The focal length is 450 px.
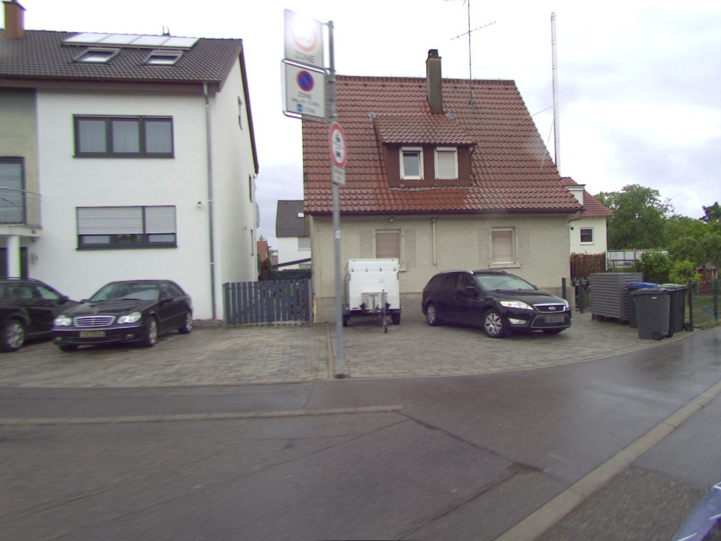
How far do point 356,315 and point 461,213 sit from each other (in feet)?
16.3

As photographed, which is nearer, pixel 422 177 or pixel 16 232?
pixel 16 232

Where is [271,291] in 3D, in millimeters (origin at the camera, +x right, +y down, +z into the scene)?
(-2896, 638, 14666)

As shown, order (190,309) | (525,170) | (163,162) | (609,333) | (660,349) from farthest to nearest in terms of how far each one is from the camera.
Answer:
(525,170) > (163,162) > (190,309) > (609,333) > (660,349)

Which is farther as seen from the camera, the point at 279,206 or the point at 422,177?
the point at 279,206

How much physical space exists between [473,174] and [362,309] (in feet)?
24.0

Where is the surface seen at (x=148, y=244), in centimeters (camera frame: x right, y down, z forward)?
(-664, -80, 1417)

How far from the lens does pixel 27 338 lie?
32.5 feet

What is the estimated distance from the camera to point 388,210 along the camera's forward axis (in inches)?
560

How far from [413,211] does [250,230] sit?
1112cm

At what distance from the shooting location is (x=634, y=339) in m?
9.15

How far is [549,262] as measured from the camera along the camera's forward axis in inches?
613

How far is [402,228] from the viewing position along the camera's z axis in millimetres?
14944

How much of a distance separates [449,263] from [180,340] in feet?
28.8

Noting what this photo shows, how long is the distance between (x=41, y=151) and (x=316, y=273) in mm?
8993

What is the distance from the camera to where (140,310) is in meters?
9.04

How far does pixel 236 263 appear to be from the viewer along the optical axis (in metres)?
17.7

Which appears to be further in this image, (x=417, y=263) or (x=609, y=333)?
(x=417, y=263)

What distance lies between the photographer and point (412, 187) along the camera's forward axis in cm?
1542

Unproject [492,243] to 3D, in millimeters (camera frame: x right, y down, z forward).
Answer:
(4572, -908, 15324)

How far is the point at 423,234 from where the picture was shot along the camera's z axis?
49.4 feet

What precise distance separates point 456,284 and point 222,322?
744cm

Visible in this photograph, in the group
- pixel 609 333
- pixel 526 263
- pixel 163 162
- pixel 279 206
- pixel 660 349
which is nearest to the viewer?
pixel 660 349
